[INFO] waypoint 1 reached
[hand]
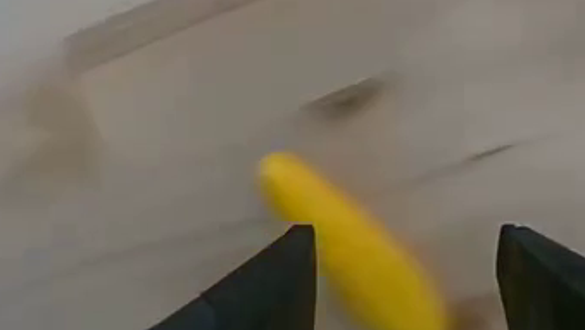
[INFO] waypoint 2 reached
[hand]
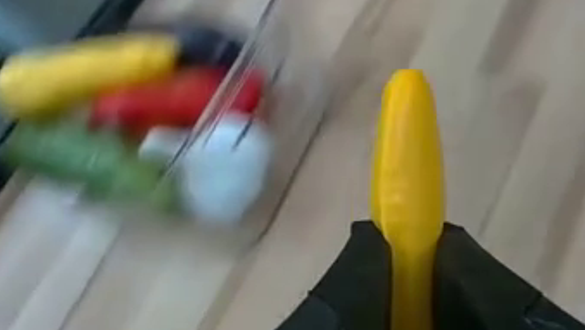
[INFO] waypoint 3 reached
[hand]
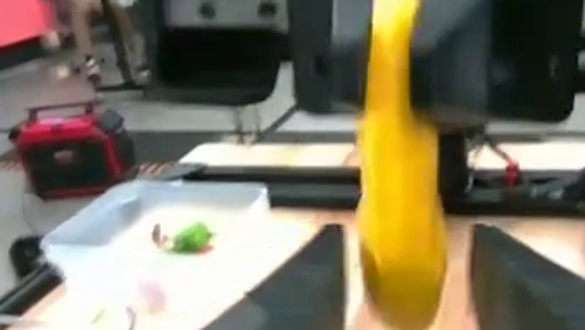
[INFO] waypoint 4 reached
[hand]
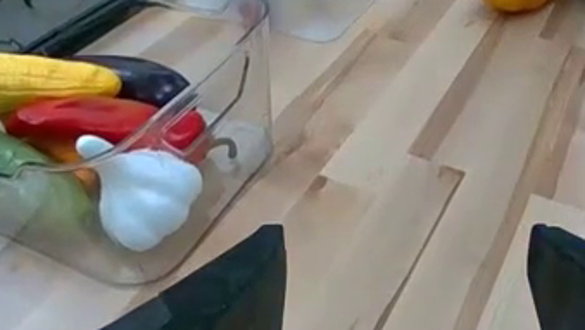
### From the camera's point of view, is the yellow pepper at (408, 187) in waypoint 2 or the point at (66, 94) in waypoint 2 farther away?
The point at (66, 94) in waypoint 2 lies farther out.

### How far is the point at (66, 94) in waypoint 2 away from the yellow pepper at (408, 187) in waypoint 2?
The distance is about 34.0 cm.

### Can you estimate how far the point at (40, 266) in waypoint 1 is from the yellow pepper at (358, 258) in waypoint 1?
Best guess: 8.5 cm.

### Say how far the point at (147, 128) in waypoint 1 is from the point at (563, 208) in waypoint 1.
My estimate is 11.5 cm.

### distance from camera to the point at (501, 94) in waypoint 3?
It's roughly 12.8 cm from the lens.

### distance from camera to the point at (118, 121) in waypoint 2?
38.0 cm or so.

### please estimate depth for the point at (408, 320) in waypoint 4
Estimated at 29.3 cm.

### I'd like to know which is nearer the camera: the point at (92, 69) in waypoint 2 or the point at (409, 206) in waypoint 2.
The nearer one is the point at (409, 206) in waypoint 2.

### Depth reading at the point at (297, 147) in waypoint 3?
81.1 cm, roughly.

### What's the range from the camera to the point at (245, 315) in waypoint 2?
Roughly 33.0 cm.

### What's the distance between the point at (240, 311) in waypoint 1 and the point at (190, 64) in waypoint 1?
9.9 cm or so.

